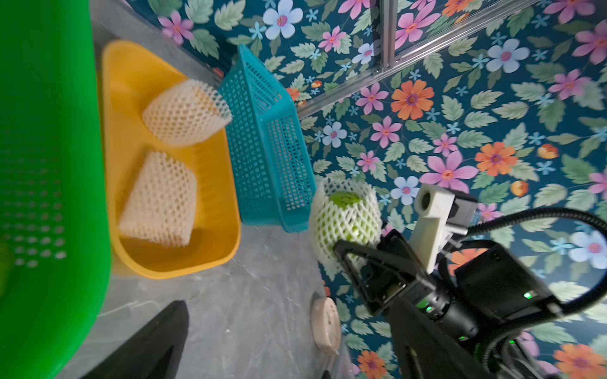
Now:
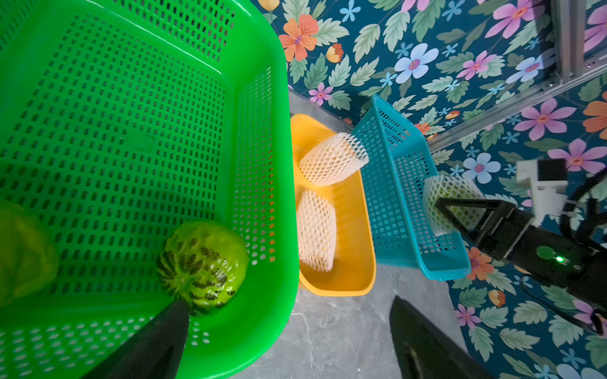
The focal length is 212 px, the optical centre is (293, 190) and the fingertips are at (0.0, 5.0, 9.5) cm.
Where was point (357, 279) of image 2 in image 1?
[222, 246]
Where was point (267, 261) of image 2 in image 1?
[53, 258]
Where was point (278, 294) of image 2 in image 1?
[71, 307]
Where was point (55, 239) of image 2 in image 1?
out of view
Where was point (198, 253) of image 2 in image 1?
out of view
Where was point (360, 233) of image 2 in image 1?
[226, 198]
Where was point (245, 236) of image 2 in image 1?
[14, 225]
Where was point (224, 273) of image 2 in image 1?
out of view
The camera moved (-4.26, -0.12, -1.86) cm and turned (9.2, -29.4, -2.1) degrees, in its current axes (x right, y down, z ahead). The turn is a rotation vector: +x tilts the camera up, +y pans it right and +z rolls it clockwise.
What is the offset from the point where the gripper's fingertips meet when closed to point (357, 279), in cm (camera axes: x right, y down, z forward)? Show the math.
In image 1: (222, 246)
Lens distortion: small
With the camera's turn undone = (222, 246) rotated by (-9.2, 29.4, 2.1) degrees = (330, 281)
Disparity in x = 330 - 357 = -27 px
Pixels from centre = 330 - 293 = 37 px
Depth = (focal length * move right - pixels from centre * move ahead) / disparity = (212 * (-4.26) - 37 * (-1.86)) / (-27) = (-903.12 - (-68.82)) / (-27) = -834.3 / (-27) = 30.9 cm
Right of the camera ~ 9.4 cm
Down from the camera ~ 12.1 cm
From the fingertips = (right, down, depth) - fingertips = (9.4, 12.1, 30.9) - (0.0, 5.0, 9.5) = (9.4, 7.1, 21.4) cm
Between the fingers? no
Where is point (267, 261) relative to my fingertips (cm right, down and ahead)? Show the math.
In image 1: (53, 258)
Lens distortion: small
With the camera's turn undone = (53, 258) rotated by (-9.2, 29.4, 2.1) degrees = (212, 265)
Disparity in x = 212 - 267 = -55 px
Pixels from centre = 212 - 293 = -81 px
Depth = (focal length * move right - pixels from centre * move ahead) / disparity = (212 * (-4.26) - (-81) * (-1.86)) / (-55) = (-903.12 - 150.66) / (-55) = -1053.78 / (-55) = 19.2 cm
Right of the camera ~ -2.4 cm
Down from the camera ~ 5.9 cm
From the fingertips = (right, down, depth) - fingertips = (-2.4, 5.9, 19.2) - (0.0, 5.0, 9.5) = (-2.4, 0.9, 9.7) cm
Between the fingers? no
